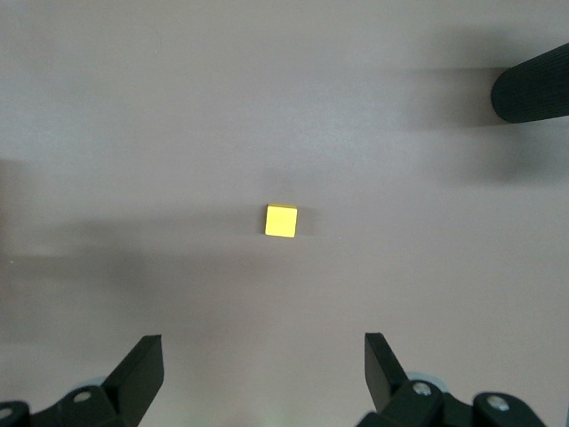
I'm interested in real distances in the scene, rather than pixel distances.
Distance between pixel [130, 246] and pixel [439, 15] please -> approximately 679 mm
Could you estimate how far pixel [311, 220] is from the camera? -> approximately 629 mm
Compute the depth of pixel [397, 163] in camera coordinates. -> approximately 610 mm
Camera-to-pixel [130, 246] range? -> approximately 640 mm
So how far away from us is pixel [372, 158] in this picture? -> approximately 610 mm
